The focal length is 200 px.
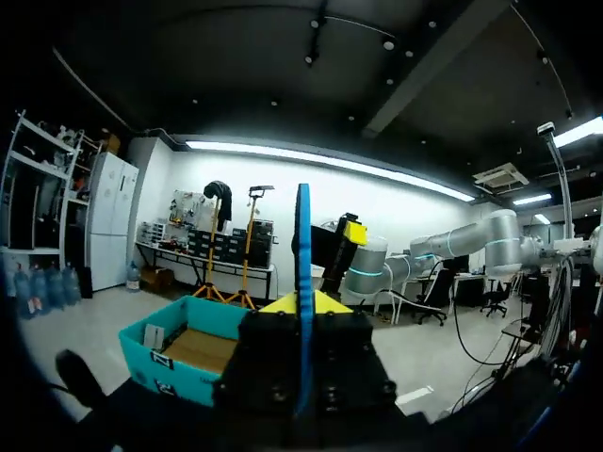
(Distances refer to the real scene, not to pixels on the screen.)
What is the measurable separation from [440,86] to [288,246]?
3367 millimetres

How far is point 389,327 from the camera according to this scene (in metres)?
2.472

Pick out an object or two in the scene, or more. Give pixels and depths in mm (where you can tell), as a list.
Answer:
- teal box (179, 352): 438 mm
- insole (302, 282)

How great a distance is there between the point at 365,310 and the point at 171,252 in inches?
130.85

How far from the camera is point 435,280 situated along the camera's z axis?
105.19 inches

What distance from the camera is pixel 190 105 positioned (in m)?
2.855

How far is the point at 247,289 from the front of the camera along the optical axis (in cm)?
301.1

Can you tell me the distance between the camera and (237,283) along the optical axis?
292.3 centimetres

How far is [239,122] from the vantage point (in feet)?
9.830

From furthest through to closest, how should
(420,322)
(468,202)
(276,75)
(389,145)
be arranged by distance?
(468,202)
(389,145)
(420,322)
(276,75)

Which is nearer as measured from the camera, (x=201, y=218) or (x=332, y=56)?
(x=332, y=56)

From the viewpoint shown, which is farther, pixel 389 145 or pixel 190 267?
pixel 389 145

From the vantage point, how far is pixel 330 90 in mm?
2545

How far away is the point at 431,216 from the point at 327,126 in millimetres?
2670

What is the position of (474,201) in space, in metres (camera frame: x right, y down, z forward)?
(4.139, -0.493, 3.566)

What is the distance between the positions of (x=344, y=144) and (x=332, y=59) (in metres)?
1.531

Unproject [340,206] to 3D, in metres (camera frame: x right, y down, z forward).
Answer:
(0.569, -0.238, 3.253)

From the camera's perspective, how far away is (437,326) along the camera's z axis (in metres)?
2.306
